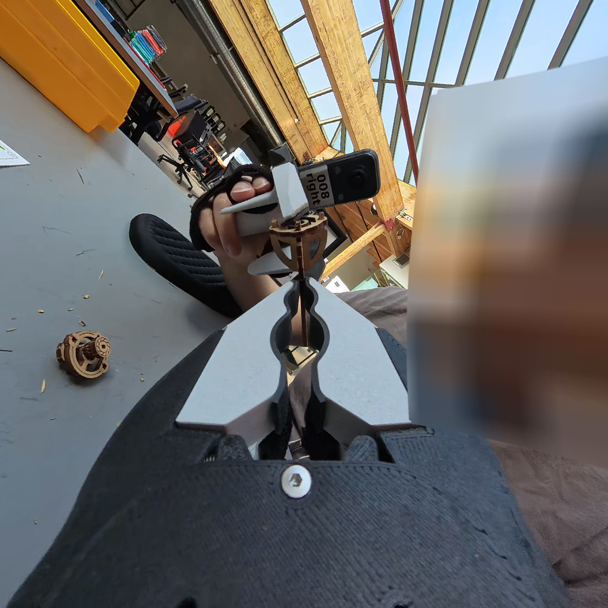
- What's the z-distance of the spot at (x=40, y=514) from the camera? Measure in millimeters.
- 103 millimeters
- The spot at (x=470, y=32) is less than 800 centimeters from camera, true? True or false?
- true
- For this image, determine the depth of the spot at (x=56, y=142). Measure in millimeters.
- 301 millimeters
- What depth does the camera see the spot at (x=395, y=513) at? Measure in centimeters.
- 4.6 centimeters
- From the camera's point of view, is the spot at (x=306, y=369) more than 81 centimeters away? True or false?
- false
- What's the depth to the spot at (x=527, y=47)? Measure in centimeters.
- 382.7 centimeters
